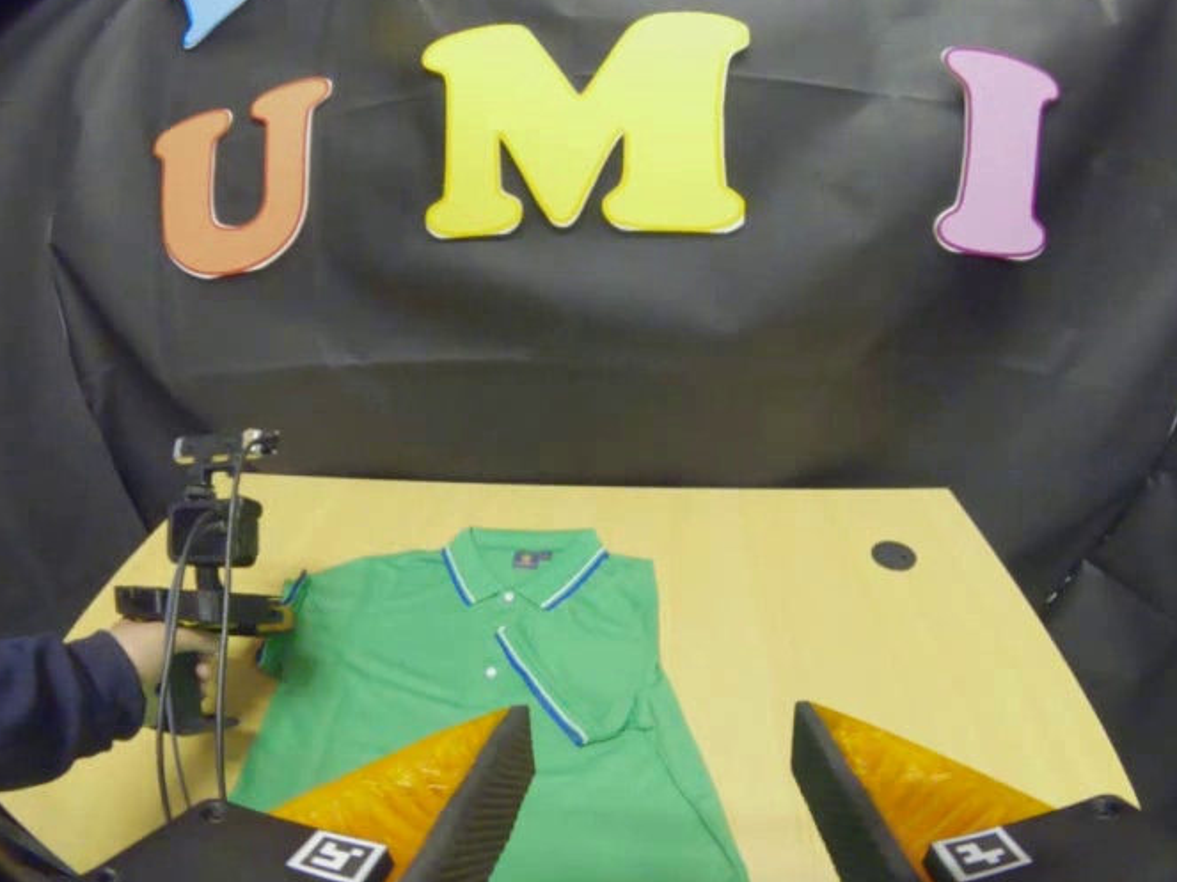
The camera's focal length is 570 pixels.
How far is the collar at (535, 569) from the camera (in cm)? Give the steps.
Real size ≈ 16.0 cm
Edge pixels: (447, 568), (596, 571)
Size in pixels = √((596 - 447)² + (571 - 568)²) = 149 px
Depth = focal length × real size / size in pixels = 570 × 16.0 / 149 = 61.2 cm
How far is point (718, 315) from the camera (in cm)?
61.0
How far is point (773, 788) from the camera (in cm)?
35.8
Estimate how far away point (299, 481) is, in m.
0.712
